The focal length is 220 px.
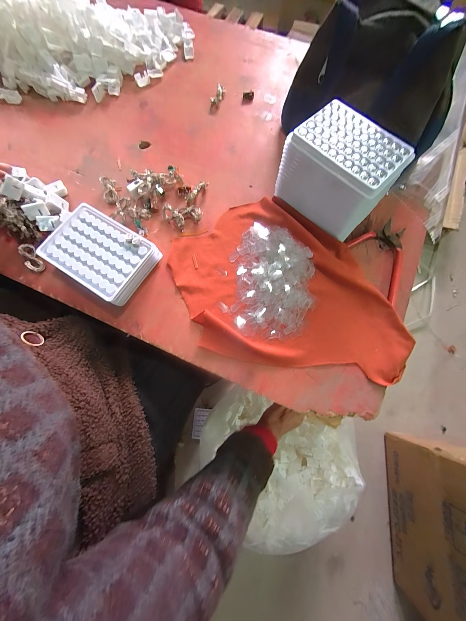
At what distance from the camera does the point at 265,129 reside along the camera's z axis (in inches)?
16.07

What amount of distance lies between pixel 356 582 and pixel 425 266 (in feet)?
3.560

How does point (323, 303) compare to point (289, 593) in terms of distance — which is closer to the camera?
point (323, 303)

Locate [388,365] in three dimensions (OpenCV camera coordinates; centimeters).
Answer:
(19.9, 7.1, 28.1)

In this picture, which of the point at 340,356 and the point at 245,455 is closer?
the point at 340,356

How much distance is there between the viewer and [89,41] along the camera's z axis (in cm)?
40.4

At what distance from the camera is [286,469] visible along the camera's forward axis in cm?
54.4

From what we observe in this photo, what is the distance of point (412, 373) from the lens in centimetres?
79.1

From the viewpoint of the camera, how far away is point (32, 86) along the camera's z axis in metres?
0.415

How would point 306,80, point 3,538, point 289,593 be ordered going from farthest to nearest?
point 289,593, point 306,80, point 3,538

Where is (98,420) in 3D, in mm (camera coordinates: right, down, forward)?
(-151, 124, 246)

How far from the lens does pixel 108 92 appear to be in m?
0.421

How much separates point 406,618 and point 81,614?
3.090 ft

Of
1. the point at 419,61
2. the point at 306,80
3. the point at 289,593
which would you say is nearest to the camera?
the point at 419,61

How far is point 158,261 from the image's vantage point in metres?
0.316

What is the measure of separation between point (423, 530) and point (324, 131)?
88.5cm

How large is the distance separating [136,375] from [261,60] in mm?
688

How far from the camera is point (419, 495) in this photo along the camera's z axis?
0.566m

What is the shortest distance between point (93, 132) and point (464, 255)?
1.367m

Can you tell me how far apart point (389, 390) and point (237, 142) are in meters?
0.871

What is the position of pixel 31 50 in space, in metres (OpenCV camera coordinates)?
(-0.356, -0.459, 0.388)

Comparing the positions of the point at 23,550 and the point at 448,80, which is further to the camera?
the point at 448,80

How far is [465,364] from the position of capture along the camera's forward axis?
31.43 inches
